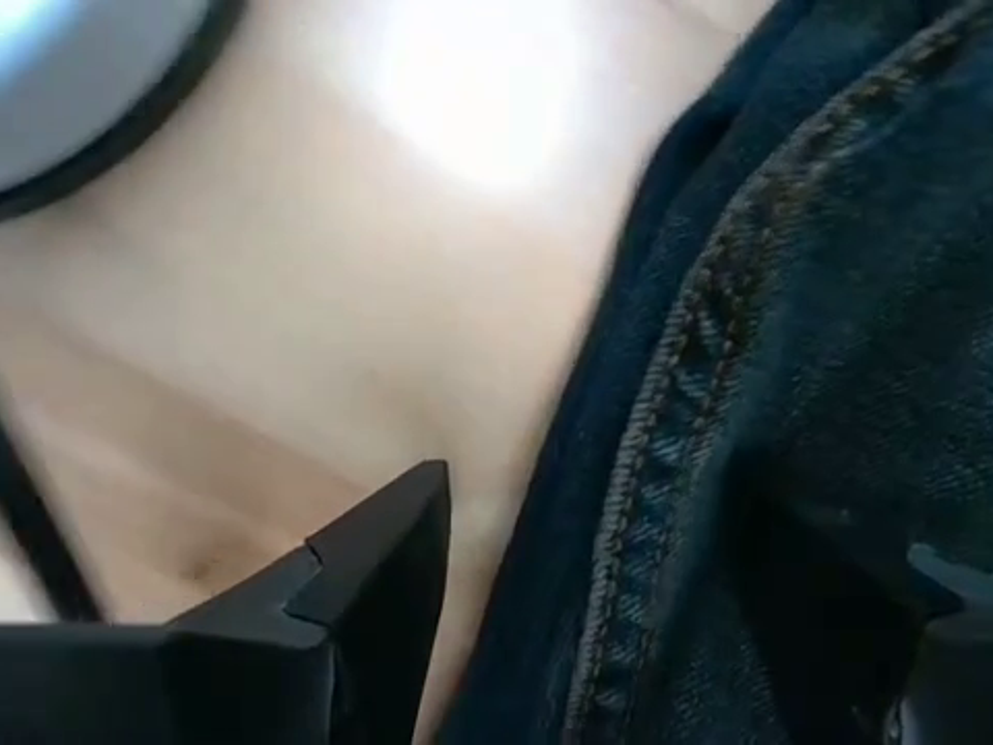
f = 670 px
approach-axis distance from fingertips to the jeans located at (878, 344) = 0.5cm.
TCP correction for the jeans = Right 4.7cm and up 2.4cm.
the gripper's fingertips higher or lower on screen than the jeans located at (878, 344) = Lower.
